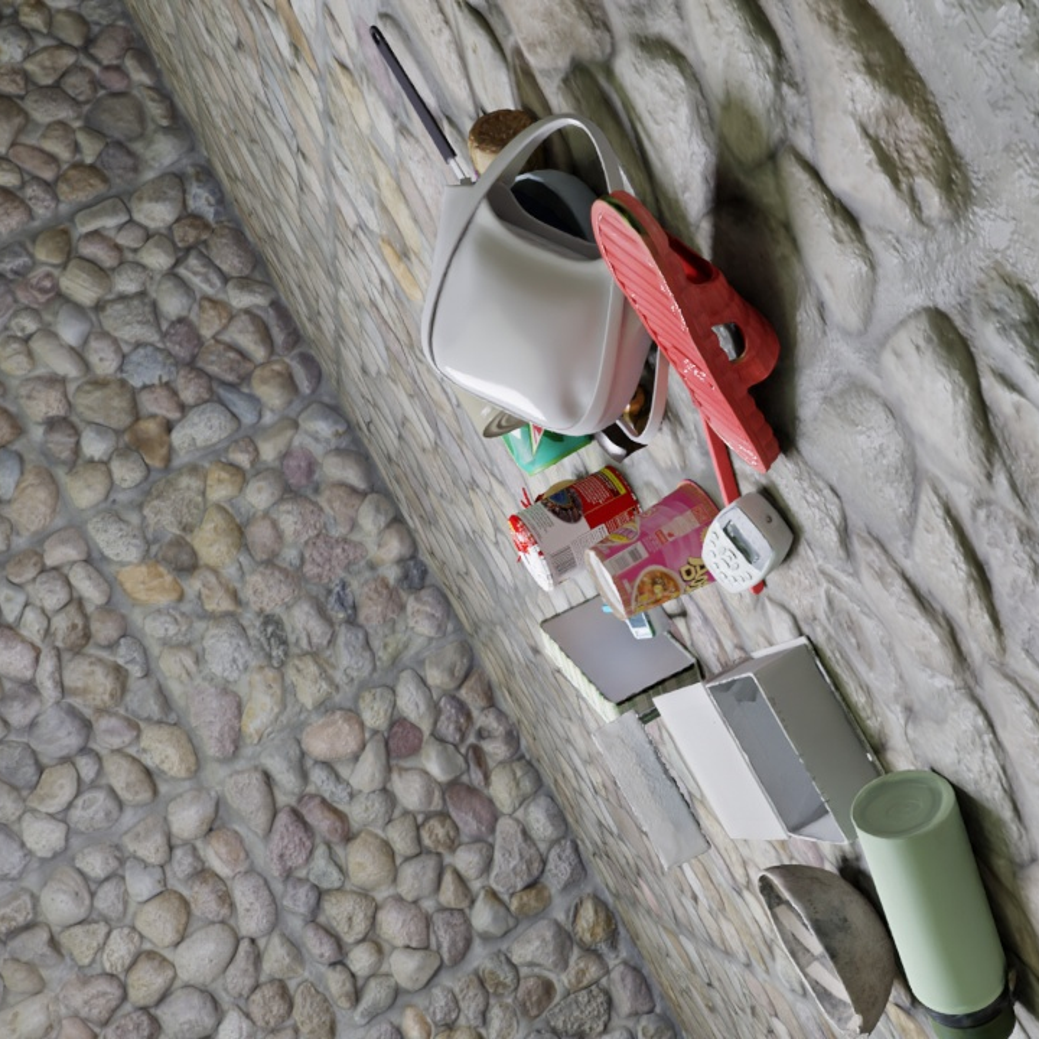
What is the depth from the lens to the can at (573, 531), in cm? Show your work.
Edge pixels: (517, 559), (621, 472)
True size across the view ≈ 13.8 cm
Size in pixels = sqrt((621 - 517)^2 + (559 - 472)^2) = 136 px
Focal length ≈ 1320 px
Distance = focal length * true size / size in pixels = 1320 * 13.8 / 136 = 133.9 cm
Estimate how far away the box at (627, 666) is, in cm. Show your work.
Edge pixels: (565, 609), (646, 704)
True size across the view ≈ 14.0 cm
Size in pixels = sqrt((646 - 565)^2 + (704 - 609)^2) = 125 px
Distance = focal length * true size / size in pixels = 1320 * 14.0 / 125 = 147.8 cm
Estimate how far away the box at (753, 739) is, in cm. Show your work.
Edge pixels: (745, 658), (847, 843)
True size across the view ≈ 19.6 cm
Size in pixels = sqrt((847 - 745)^2 + (843 - 658)^2) = 211 px
Distance = focal length * true size / size in pixels = 1320 * 19.6 / 211 = 122.6 cm
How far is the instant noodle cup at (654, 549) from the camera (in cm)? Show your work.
Edge pixels: (601, 595), (718, 510)
True size across the view ≈ 12.6 cm
Size in pixels = sqrt((718 - 601)^2 + (595 - 510)^2) = 145 px
Distance = focal length * true size / size in pixels = 1320 * 12.6 / 145 = 114.7 cm
